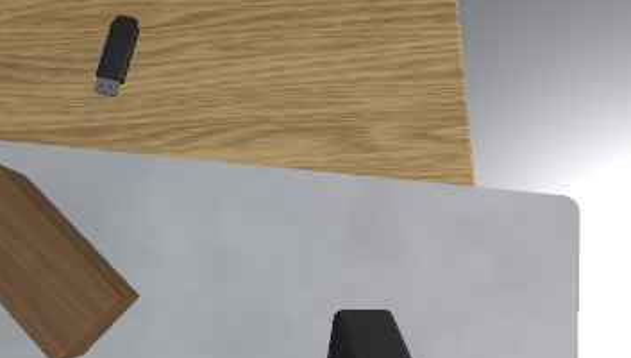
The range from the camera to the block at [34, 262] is 28.4 cm.
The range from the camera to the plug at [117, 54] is 34.7 cm.
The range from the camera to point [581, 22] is 110.3 cm.
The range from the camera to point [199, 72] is 35.6 cm.
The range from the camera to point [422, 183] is 35.2 cm.
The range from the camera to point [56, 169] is 33.9 cm.
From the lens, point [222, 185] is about 34.4 cm away.
